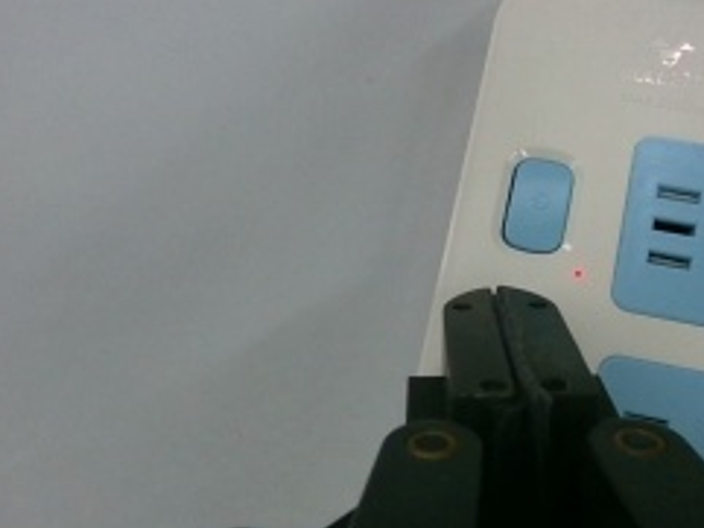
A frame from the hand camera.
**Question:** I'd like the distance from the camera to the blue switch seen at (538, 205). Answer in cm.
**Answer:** 11.7 centimetres

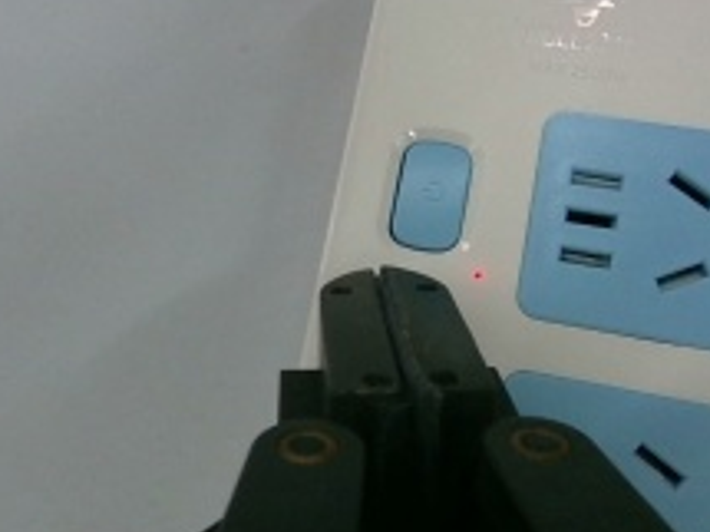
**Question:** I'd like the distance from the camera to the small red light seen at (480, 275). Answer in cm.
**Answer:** 11.4 centimetres

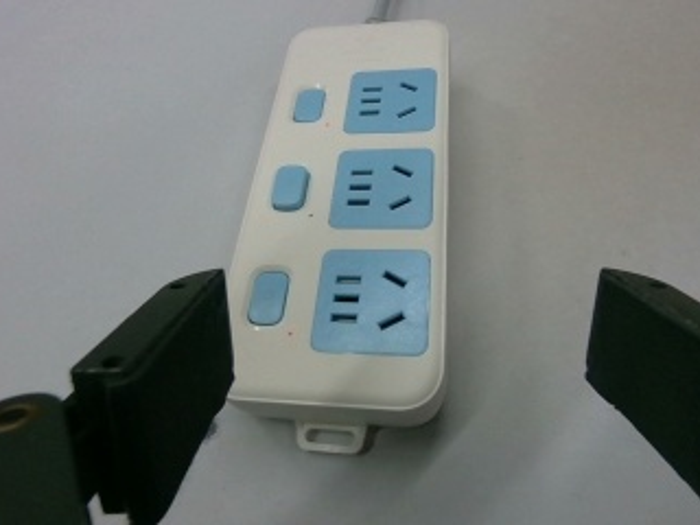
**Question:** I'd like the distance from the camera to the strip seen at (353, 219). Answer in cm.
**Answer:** 15.9 centimetres

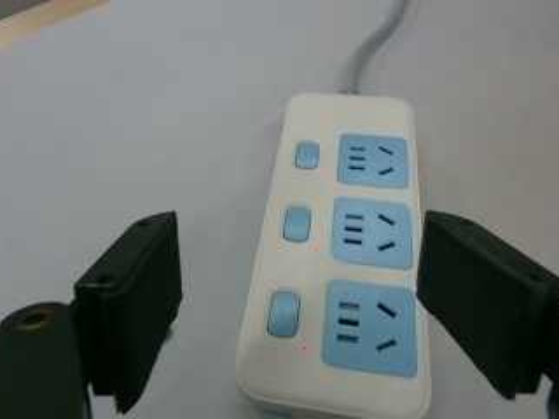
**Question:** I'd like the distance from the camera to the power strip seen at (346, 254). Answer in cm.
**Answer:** 16.3 centimetres

